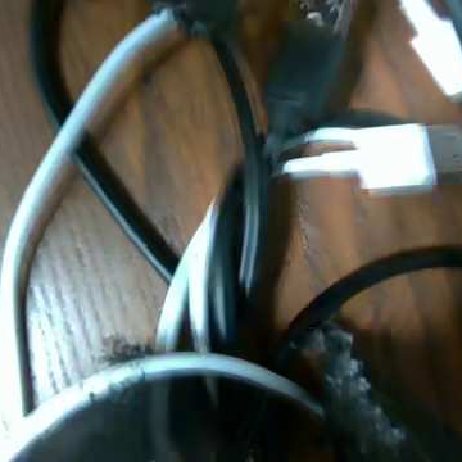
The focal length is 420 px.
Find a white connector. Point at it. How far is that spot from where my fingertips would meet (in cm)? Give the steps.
Where the fingertips would meet: at (222, 382), depth ≈ 9.5 cm
White connector: at (436, 44), depth ≈ 10.6 cm
Forward = object depth − fingertip depth = 10.6 − 9.5 = 1.1 cm
Right of the fingertips ≈ 5.5 cm
Down from the fingertips ≈ -8.2 cm
Distance = √(forward² + right² + down²) = √(1.1² + 5.5² + (-8.2)²) = 9.9 cm
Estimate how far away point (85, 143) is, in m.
0.105
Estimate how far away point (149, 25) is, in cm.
10.7
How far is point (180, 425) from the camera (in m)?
0.092
